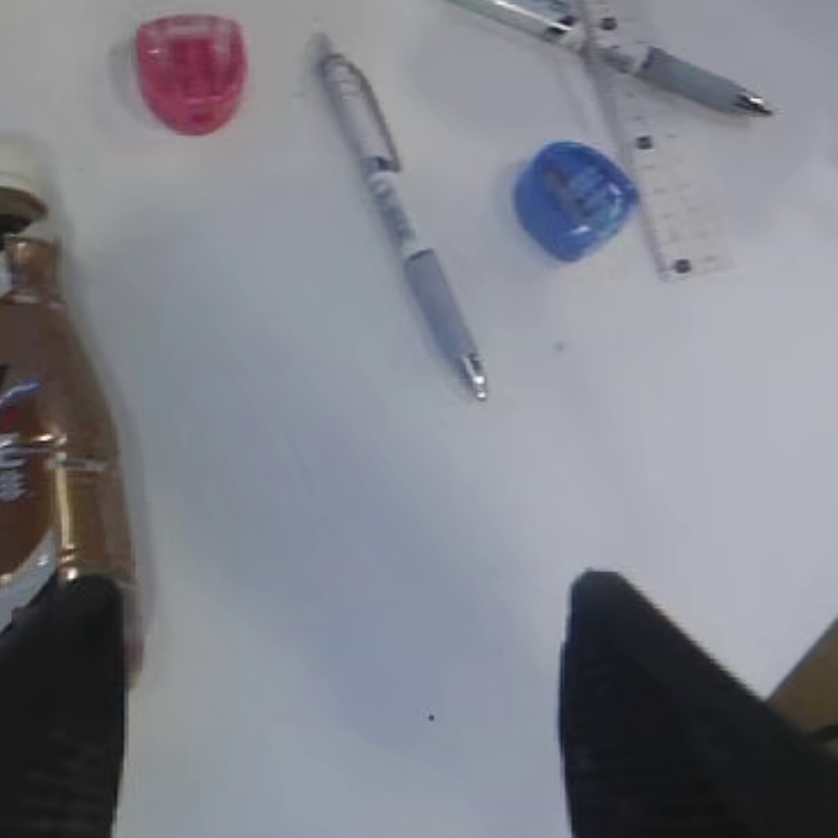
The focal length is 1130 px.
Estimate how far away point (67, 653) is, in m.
0.098
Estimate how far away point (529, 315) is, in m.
0.400
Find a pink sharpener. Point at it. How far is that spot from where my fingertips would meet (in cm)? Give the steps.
Where the fingertips would meet: at (346, 654), depth ≈ 12.0 cm
Pink sharpener: at (189, 56), depth ≈ 38.8 cm
Ahead = object depth - fingertip depth = 38.8 - 12.0 = 26.8 cm
Right of the fingertips ≈ -4.9 cm
Down from the fingertips ≈ -13.5 cm
Distance = √(ahead² + right² + down²) = √(26.8² + (-4.9)² + (-13.5)²) = 30.4 cm
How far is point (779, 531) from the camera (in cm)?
39.0
